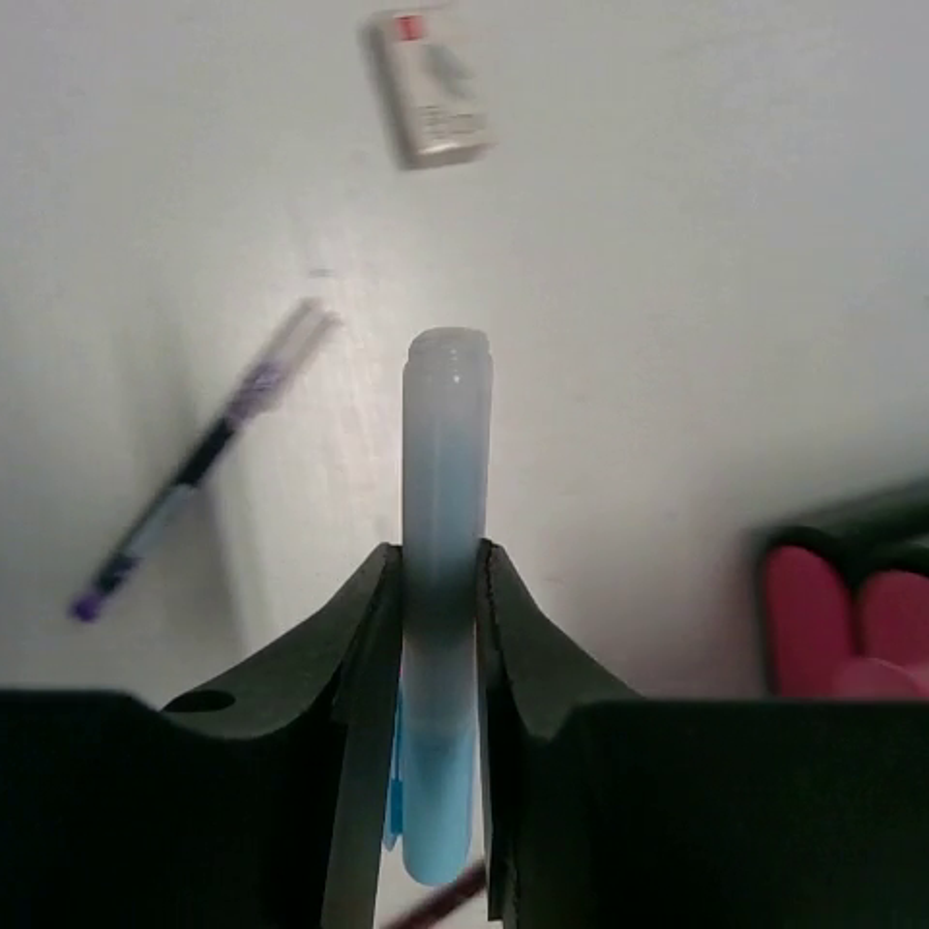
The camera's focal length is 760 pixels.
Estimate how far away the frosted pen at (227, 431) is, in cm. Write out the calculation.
Physical size ≈ 14.0 cm
Edge pixels: (85, 620), (320, 309)
Apparent size = √((320 − 85)² + (620 − 309)²) = 390 px
Distance from the camera = focal length × physical size / apparent size = 760 × 14.0 / 390 = 27.3 cm
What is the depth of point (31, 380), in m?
0.256
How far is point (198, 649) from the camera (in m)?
0.282
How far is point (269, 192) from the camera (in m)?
0.280
